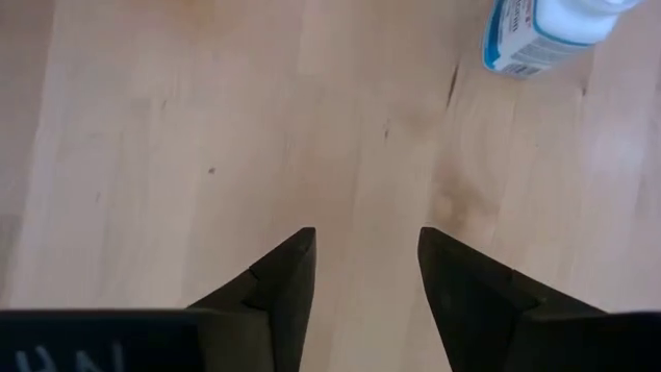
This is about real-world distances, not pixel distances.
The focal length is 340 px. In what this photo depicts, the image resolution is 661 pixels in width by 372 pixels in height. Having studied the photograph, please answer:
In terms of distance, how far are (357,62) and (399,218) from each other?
0.107 m

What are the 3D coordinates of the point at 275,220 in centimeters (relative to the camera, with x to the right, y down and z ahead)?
(-3.5, 2.2, 21.2)

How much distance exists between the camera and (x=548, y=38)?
6.65 inches

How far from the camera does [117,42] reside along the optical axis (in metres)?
0.203

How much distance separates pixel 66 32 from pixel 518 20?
0.257 metres

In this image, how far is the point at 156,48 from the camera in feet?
0.675

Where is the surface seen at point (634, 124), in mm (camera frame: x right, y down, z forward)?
(225, -45, 244)

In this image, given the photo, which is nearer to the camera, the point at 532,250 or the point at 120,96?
the point at 120,96

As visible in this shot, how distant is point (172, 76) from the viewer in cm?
20.8

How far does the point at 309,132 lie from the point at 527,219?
6.38 inches

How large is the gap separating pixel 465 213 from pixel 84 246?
0.239 meters

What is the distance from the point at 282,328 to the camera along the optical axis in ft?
0.246

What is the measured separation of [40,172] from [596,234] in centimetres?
36.7

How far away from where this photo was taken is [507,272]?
0.074m

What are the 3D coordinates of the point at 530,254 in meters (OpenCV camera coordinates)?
(0.140, 0.048, 0.232)

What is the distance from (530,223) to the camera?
0.763 ft

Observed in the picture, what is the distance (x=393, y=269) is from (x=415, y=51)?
0.480 ft

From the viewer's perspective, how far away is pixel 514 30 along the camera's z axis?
0.182 meters

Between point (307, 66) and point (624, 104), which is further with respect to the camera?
point (624, 104)

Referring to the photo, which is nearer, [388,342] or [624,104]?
[388,342]

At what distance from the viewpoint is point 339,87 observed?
0.221 meters
